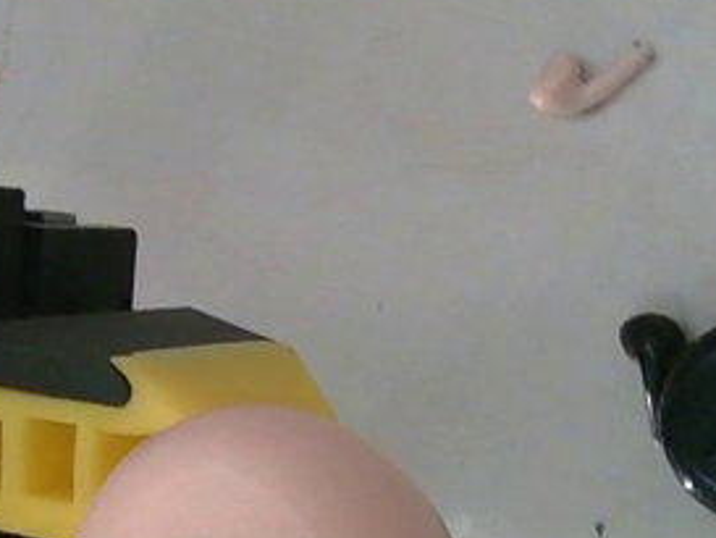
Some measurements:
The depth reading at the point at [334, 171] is 348 mm.
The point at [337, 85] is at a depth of 349 mm.
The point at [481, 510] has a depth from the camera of 303 mm.
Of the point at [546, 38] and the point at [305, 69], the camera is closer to the point at [546, 38].
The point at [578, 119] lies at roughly 292 mm from the camera.
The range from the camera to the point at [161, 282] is 402 mm.
